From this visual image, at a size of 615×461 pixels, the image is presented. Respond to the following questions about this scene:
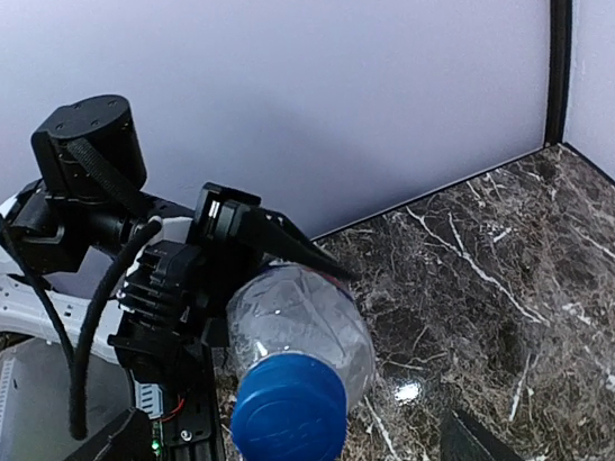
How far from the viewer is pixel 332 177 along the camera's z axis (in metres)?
0.602

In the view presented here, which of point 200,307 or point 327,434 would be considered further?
point 200,307

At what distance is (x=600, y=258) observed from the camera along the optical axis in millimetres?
436

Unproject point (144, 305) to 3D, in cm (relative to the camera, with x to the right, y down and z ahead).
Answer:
(-6.7, 3.1, 14.7)

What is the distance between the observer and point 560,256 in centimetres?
46.0

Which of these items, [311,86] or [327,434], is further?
[311,86]

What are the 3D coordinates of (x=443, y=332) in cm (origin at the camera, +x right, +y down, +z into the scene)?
(16.8, 12.4, 44.4)

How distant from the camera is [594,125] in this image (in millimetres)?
543

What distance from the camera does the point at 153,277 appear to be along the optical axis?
0.149 metres

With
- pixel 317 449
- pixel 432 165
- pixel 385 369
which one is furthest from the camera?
pixel 432 165

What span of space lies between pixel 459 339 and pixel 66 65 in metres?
0.589

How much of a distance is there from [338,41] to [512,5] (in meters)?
0.301

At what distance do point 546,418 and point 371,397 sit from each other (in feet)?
0.674

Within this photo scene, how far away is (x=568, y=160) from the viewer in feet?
1.901

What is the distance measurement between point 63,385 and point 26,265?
0.413 m

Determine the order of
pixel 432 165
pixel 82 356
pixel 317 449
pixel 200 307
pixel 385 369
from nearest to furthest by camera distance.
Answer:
pixel 317 449 → pixel 82 356 → pixel 200 307 → pixel 385 369 → pixel 432 165

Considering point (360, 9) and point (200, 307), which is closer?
point (200, 307)

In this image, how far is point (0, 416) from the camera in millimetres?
499

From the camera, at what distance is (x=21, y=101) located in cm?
38.7

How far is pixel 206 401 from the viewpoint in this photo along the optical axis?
0.449m

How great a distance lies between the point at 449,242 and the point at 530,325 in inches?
6.85

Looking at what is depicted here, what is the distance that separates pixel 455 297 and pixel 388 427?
0.190 meters

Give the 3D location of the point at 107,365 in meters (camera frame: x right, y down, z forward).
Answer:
(-0.321, 0.217, 0.536)
